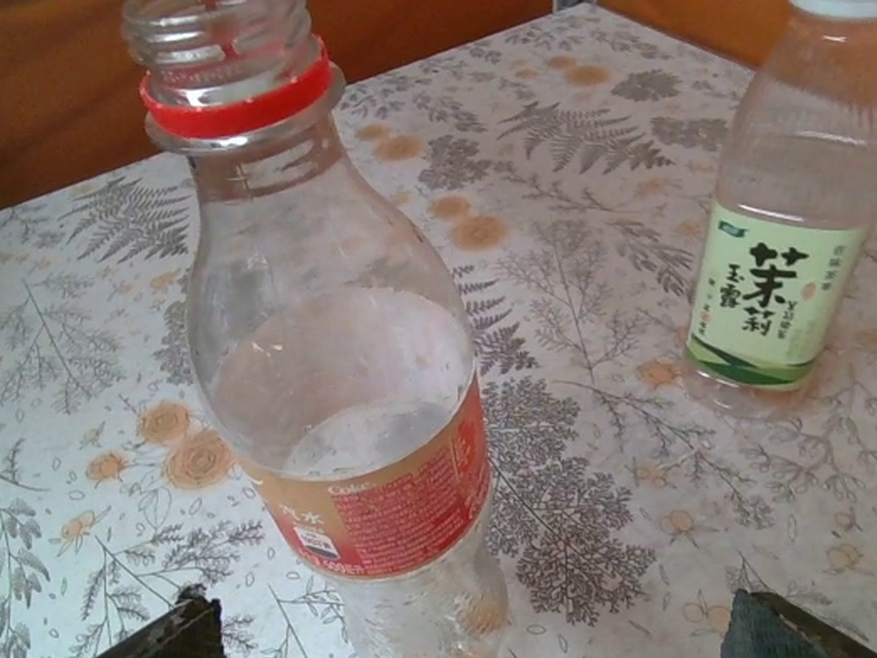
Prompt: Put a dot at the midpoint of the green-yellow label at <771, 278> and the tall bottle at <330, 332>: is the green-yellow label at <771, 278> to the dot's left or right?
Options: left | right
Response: right

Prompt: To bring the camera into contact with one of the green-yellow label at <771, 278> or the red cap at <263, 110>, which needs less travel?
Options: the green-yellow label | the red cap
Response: the red cap

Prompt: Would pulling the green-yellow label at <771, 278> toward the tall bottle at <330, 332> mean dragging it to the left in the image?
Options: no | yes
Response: yes

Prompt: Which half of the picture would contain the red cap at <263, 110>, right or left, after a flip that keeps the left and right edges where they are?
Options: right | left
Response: left

